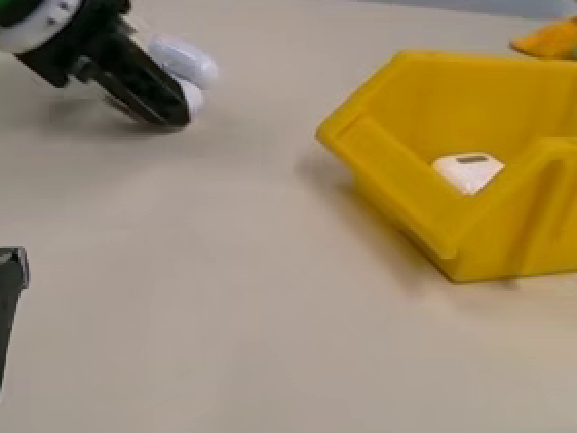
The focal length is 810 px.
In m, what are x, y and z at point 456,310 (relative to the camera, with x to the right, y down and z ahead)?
(0.079, 0.044, 0.386)

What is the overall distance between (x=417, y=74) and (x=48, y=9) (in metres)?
0.202

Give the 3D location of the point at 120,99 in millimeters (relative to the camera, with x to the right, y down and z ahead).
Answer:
(-95, -67, 460)

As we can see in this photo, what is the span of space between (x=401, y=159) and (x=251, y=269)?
101 millimetres

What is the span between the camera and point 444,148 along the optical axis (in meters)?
0.496

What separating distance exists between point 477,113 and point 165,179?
0.196m

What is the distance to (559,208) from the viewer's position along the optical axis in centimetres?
39.4

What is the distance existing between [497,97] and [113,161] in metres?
0.233

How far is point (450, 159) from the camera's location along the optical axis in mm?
485

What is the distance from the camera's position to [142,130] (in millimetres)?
473

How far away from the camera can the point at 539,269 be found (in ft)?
1.387

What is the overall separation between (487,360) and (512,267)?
6.8cm

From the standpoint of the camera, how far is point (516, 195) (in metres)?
0.376

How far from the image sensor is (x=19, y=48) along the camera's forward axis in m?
0.413

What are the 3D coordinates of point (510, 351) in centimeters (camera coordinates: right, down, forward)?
(9.8, 6.0, 36.6)

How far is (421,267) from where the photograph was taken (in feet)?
1.359

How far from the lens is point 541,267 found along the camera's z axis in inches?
16.60

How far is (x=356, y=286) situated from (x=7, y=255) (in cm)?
29.6
